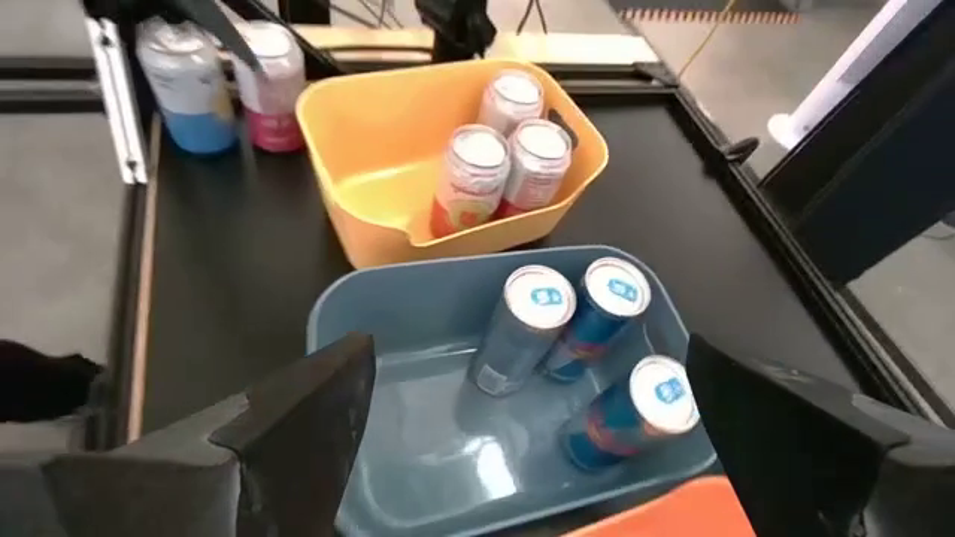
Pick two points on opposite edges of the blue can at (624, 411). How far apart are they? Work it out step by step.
Actual size: about 4.6 cm
Edges: (613, 385), (642, 450)
Size in pixels = sqrt((642 - 613)^2 + (450 - 385)^2) = 71 px
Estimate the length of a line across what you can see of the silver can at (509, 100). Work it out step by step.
Actual size: about 6.1 cm
Edges: (486, 89), (539, 116)
Size in pixels = sqrt((539 - 486)^2 + (116 - 89)^2) = 59 px
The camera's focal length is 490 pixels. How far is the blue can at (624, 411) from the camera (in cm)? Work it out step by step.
Distance from the camera = focal length * actual size / size in pixels = 490 * 4.6 / 71 = 31.7 cm
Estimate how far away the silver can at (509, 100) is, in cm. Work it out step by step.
Distance from the camera = focal length * actual size / size in pixels = 490 * 6.1 / 59 = 50.7 cm
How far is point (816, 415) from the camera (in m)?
0.069
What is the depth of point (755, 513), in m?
0.083
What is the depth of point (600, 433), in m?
0.358
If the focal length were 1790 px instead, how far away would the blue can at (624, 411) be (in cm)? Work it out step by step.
Distance from the camera = focal length * actual size / size in pixels = 1790 * 4.6 / 71 = 116.0 cm
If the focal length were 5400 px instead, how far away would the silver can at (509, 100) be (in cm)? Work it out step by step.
Distance from the camera = focal length * actual size / size in pixels = 5400 * 6.1 / 59 = 558.3 cm
